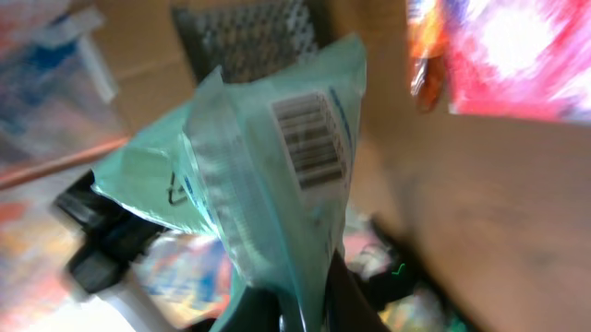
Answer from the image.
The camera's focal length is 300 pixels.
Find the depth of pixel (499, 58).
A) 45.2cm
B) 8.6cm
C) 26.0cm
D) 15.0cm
D)
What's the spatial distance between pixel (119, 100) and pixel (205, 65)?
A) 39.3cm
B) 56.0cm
B)
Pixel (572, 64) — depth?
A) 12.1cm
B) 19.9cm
A)
